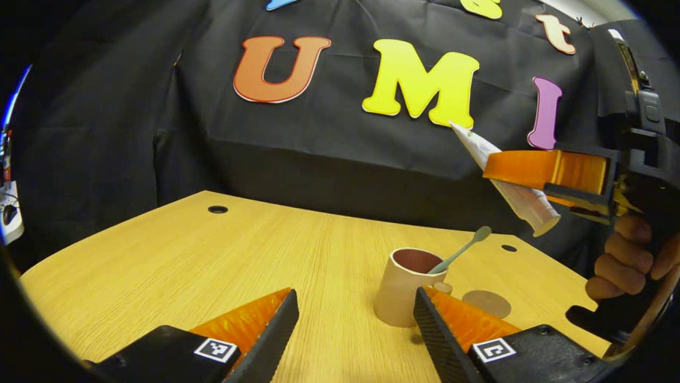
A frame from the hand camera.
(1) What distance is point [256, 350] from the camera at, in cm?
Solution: 7.5 centimetres.
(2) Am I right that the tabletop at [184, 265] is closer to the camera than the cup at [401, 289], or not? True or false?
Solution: False.
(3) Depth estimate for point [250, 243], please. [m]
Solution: 0.404 metres.
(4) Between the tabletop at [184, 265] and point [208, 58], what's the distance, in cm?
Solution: 72.0 centimetres.
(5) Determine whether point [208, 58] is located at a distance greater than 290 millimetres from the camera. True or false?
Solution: True.
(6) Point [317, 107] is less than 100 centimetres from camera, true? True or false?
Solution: True.
